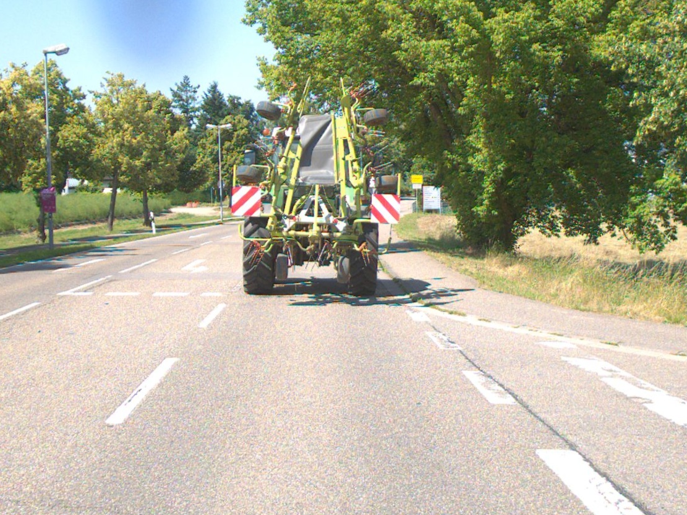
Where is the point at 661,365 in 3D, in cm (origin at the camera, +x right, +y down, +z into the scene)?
(325, 105, 1030)

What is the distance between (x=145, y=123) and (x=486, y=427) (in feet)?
173

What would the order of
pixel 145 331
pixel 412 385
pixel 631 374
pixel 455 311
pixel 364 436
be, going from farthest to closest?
pixel 455 311 > pixel 145 331 > pixel 631 374 > pixel 412 385 > pixel 364 436

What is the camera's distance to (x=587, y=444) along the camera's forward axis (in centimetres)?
652

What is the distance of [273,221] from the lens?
1501 cm

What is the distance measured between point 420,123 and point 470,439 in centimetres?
2521

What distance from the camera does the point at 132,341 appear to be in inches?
429

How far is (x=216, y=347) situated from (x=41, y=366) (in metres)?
1.96

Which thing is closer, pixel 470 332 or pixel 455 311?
pixel 470 332

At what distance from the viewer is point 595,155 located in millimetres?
27563

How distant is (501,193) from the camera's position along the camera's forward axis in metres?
28.1

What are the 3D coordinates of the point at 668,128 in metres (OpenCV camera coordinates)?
(6.12, -2.32, 18.81)

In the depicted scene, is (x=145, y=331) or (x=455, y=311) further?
(x=455, y=311)

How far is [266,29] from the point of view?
32.0 metres

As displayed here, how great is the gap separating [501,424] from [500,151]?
60.0 ft

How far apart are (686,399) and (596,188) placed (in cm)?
2505

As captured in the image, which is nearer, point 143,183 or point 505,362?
point 505,362

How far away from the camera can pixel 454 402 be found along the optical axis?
7713 mm

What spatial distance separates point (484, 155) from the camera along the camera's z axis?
26.0 metres

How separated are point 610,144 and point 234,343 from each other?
17.3 meters

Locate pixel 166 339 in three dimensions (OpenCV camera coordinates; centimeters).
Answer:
(-195, 87, 1107)

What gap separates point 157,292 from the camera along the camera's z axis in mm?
16860

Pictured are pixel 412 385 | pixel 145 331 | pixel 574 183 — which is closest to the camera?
pixel 412 385
